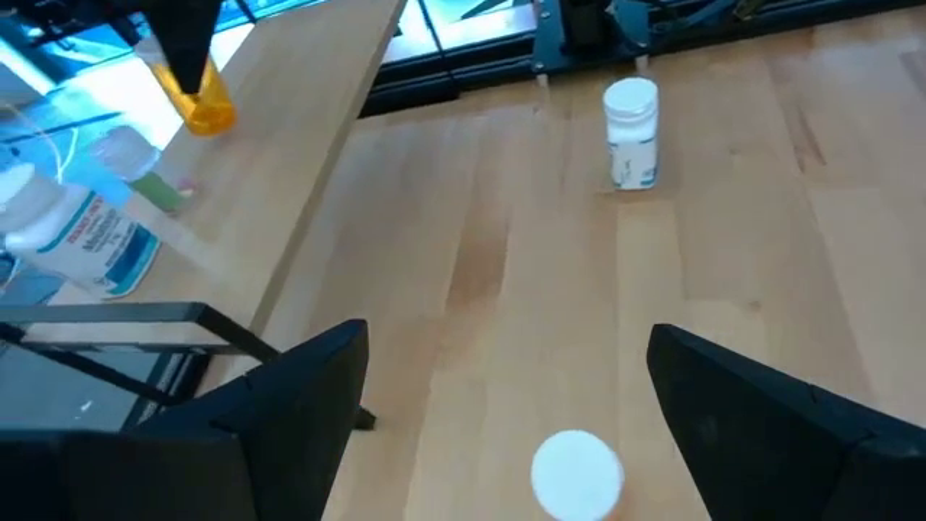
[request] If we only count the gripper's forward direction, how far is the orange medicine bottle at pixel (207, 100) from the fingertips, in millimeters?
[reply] Roughly 283 mm ahead of the tips.
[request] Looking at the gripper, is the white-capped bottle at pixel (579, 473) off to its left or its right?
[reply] Easy: right.
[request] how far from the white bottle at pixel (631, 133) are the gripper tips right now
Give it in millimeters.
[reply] 307 mm away.
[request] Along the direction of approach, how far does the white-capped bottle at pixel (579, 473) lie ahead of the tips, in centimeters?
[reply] Something like 9.1 cm.
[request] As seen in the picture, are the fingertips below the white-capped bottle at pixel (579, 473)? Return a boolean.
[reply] False.
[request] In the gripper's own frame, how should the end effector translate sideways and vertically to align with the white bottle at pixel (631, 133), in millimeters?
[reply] To line the gripper up with the white bottle at pixel (631, 133) in its own frame, it should move 117 mm to the right and 28 mm up.
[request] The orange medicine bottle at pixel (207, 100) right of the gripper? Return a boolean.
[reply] false
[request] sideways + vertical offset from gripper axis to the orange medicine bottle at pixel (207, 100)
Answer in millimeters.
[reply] Go 211 mm to the left and 53 mm up.
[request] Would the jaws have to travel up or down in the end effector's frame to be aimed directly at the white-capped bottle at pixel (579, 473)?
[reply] In the gripper's own frame, the vertical direction toward the white-capped bottle at pixel (579, 473) is down.
